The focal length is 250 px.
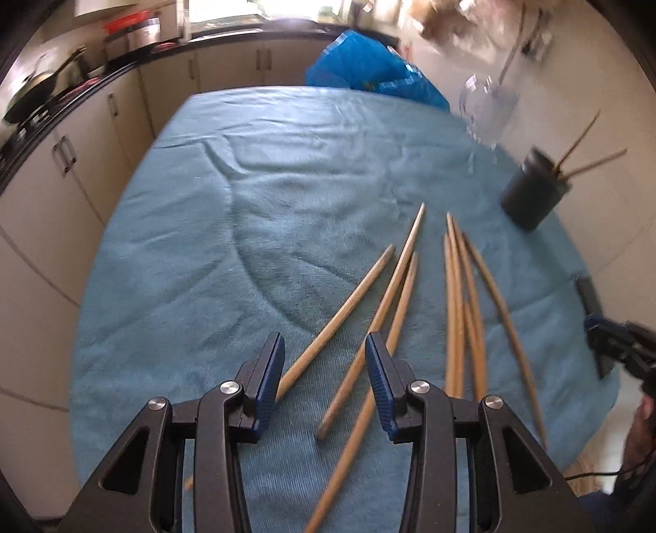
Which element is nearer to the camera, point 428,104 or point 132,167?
point 428,104

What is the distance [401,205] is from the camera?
24.4 centimetres

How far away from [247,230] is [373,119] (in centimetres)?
30.5

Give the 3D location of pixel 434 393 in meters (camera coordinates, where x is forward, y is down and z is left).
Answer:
(0.072, 0.040, -0.037)

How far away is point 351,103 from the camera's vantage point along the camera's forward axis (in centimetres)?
38.4

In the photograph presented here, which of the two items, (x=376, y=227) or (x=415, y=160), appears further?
(x=415, y=160)

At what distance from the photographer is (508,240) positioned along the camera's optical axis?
25.0 centimetres

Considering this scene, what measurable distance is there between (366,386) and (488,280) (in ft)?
0.516

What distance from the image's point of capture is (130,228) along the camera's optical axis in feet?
0.605

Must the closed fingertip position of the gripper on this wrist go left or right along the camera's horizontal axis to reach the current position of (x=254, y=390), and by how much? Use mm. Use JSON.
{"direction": "left", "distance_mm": 24}

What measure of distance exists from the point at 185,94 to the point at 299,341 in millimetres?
1532

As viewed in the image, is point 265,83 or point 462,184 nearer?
point 462,184

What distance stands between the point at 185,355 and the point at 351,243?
153 millimetres

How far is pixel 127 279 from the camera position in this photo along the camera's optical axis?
0.520 ft

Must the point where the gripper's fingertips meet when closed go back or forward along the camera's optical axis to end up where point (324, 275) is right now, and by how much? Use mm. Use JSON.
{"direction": "forward", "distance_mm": 58}

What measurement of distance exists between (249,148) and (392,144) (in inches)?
7.75

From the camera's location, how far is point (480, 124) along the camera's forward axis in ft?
1.293

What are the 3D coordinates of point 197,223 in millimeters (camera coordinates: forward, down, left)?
(198, -45, 113)

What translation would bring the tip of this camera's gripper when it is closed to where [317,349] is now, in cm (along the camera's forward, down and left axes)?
(2.6, 1.3, 0.5)

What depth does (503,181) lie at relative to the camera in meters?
0.332

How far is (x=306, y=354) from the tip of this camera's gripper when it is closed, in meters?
0.031

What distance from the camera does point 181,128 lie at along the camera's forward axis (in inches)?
11.35

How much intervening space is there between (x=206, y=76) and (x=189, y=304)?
1.425 m

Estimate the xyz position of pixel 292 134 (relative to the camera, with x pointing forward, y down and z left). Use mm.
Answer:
(294, -184, 44)

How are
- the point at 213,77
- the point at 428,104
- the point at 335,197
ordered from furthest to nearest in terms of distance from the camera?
the point at 213,77
the point at 428,104
the point at 335,197

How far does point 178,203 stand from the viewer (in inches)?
8.19

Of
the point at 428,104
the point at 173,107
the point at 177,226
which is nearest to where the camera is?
the point at 177,226
